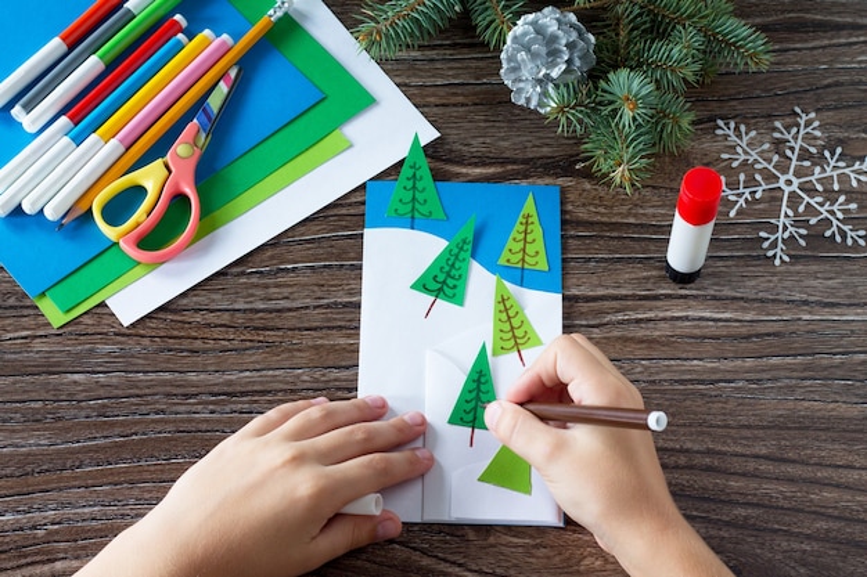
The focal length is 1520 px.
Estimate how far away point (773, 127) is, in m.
0.853
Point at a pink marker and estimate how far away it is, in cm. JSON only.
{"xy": [135, 129], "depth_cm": 84.0}
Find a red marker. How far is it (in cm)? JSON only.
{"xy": [128, 68], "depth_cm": 85.4}
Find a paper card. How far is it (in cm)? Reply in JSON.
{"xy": [453, 336], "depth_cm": 81.6}
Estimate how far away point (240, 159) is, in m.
0.851
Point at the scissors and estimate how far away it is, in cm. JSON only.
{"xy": [166, 183], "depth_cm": 83.3}
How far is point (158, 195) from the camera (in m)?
0.832
